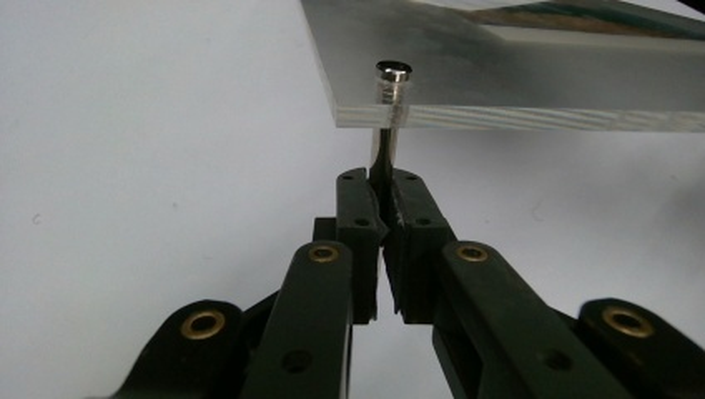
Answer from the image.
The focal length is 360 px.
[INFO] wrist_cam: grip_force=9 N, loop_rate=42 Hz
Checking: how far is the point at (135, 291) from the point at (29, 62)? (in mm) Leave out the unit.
176
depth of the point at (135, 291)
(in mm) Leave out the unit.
155
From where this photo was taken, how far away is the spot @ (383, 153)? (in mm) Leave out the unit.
100
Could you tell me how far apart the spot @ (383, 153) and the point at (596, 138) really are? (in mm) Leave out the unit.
228
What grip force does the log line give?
9 N
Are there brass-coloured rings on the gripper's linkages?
Yes, there are brass-coloured rings at the joints of the gripper's linkages.
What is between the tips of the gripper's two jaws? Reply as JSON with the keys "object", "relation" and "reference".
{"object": "shiny metal pin", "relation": "between", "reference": "gripper jaw tips"}
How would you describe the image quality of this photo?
Slightly soft and grainy
